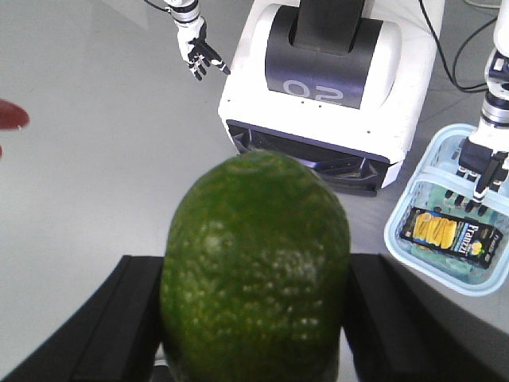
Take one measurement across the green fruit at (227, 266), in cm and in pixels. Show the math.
True size: about 4.9 cm
Endpoints: (163, 266), (347, 266)
Apparent size = 347 - 163 = 184 px
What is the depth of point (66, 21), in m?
1.440
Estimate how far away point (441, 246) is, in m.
0.882
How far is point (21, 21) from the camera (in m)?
1.473
